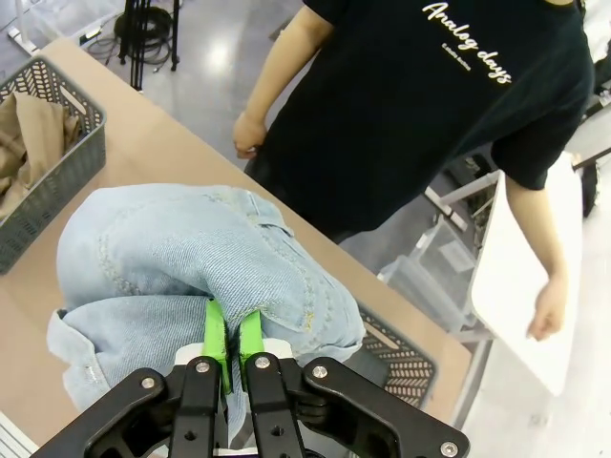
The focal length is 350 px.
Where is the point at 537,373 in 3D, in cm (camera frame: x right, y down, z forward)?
(68.0, 40.3, 79.2)

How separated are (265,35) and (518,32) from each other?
198.0 centimetres

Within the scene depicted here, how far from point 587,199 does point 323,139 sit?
204.3 centimetres

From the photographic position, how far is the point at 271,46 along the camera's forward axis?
75.25 inches

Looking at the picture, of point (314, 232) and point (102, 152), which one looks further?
point (314, 232)

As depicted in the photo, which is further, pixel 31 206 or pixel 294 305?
pixel 31 206

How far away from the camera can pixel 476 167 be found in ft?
7.177

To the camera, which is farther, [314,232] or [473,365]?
[473,365]

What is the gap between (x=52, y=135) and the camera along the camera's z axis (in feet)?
1.398

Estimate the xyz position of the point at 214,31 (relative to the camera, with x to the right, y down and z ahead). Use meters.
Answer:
(-0.548, -1.234, 1.792)

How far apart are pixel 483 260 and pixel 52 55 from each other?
1.135 meters

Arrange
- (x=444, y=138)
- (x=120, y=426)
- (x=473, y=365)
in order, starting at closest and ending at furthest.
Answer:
(x=120, y=426), (x=444, y=138), (x=473, y=365)

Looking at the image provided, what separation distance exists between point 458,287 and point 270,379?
1957mm

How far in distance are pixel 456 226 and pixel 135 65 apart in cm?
200.7

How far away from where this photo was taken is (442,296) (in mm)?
1690

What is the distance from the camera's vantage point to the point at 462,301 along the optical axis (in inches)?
70.31

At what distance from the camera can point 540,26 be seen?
0.285 metres

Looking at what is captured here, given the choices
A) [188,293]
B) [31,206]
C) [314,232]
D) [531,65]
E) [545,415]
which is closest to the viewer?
[188,293]

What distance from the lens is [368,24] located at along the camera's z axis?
1.323ft

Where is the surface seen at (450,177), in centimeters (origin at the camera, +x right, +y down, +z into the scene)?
(99.0, -39.2, 220.7)

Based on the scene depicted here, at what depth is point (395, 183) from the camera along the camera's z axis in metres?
0.581

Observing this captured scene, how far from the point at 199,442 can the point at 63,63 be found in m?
0.775

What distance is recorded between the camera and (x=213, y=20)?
1.819m
